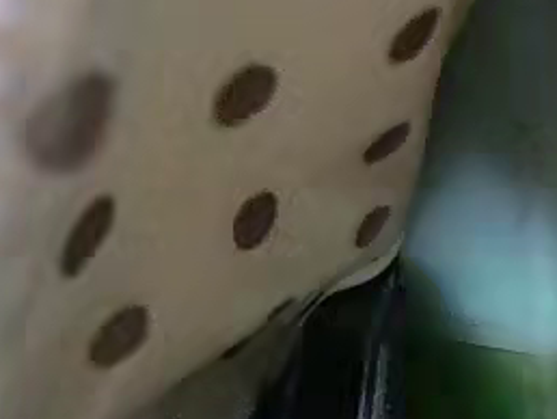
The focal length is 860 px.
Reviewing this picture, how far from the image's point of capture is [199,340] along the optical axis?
63mm

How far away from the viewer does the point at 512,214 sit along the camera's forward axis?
0.251 feet

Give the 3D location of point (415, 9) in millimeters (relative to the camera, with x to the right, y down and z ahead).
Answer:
(9, -14, 58)

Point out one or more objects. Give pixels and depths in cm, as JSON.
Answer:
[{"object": "slim green marker", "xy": [510, 353], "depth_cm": 8.0}]

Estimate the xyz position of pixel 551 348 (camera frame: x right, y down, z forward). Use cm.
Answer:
(2.6, 1.3, 7.8)

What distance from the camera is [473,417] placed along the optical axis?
0.084 meters

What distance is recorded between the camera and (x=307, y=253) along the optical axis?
6.6 centimetres

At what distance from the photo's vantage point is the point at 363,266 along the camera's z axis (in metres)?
0.075

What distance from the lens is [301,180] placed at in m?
0.061

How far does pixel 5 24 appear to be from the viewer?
51 mm

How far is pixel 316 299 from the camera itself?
0.242 ft
